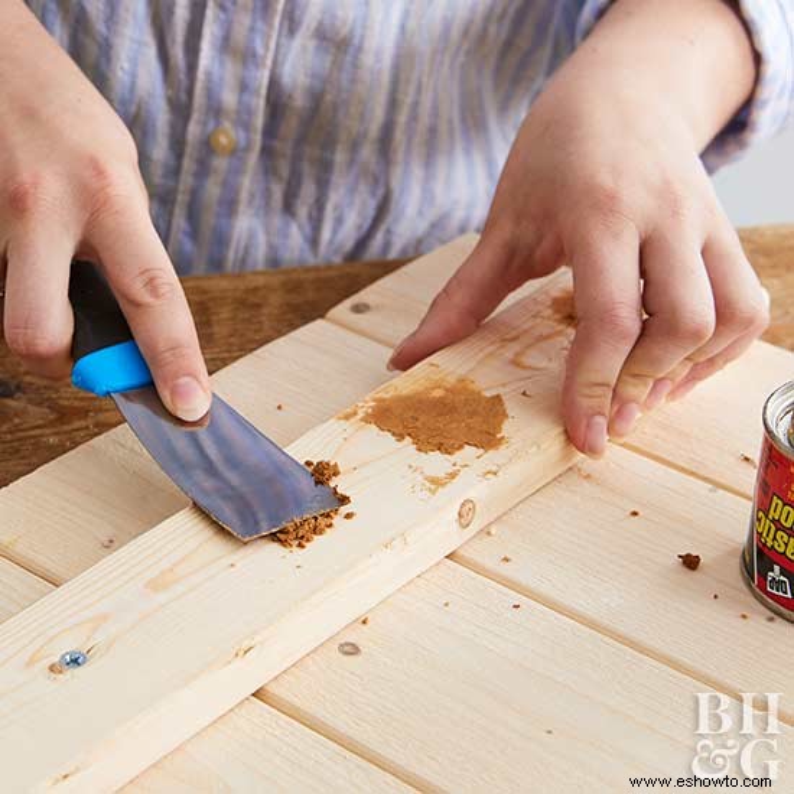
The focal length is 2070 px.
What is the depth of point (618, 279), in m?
0.879
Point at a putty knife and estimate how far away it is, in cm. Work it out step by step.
Pixel: (185, 446)
Endpoints: (70, 299), (289, 521)
Apparent span = sqrt((289 - 70)^2 + (521 - 299)^2) = 312 px
Real span: about 12.5 cm
Depth = focal length * real span / apparent span = 2070 * 12.5 / 312 = 82.9 cm
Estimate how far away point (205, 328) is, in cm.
98.4
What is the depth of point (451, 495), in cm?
83.2
